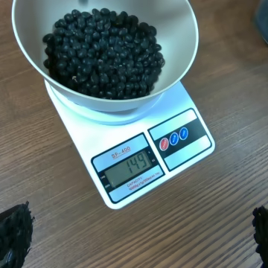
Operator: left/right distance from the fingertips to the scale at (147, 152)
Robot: left by 0.3 centimetres
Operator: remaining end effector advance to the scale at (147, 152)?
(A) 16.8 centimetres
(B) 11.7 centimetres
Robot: A
